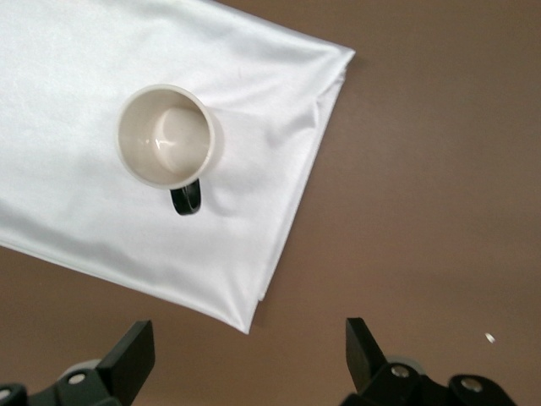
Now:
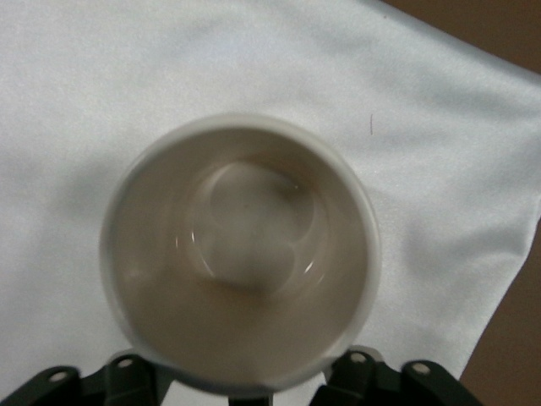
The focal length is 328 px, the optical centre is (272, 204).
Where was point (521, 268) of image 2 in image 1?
[324, 136]
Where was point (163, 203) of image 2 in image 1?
[141, 122]
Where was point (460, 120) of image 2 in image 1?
[281, 65]
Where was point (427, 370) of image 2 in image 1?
on the gripper
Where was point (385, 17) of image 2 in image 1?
[237, 16]
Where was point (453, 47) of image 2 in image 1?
[274, 27]
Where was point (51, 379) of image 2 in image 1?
on the gripper
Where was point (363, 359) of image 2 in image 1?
on the gripper
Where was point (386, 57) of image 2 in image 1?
[241, 37]
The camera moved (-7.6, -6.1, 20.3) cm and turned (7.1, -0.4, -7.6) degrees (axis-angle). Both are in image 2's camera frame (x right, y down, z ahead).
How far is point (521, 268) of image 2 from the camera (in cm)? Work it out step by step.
Same point in image 1: (324, 136)
Lens distortion: small
Corrected for the turn = (324, 136) rotated by (-7.1, 0.4, 7.6) degrees = (331, 185)
Disparity in x = 331 - 521 = -190 px
Pixels from centre = 331 - 272 = 59 px
Depth = (focal length * move right - pixels from centre * move ahead) / disparity = (328 * (-7.6) - 59 * 20.3) / (-190) = (-2492.8 - 1197.7) / (-190) = -3690.5 / (-190) = 19.4 cm
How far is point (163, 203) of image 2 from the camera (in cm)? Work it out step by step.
Same point in image 1: (141, 122)
Lens distortion: small
Corrected for the turn = (141, 122) rotated by (-7.1, 0.4, 7.6) degrees = (156, 148)
Disparity in y = 148 - 203 = -55 px
Pixels from centre = 148 - 204 = -56 px
Depth = (focal length * move down - pixels from centre * move ahead) / disparity = (328 * (-6.1) - (-56) * 20.3) / (-55) = (-2000.8 - (-1136.8)) / (-55) = -864 / (-55) = 15.7 cm
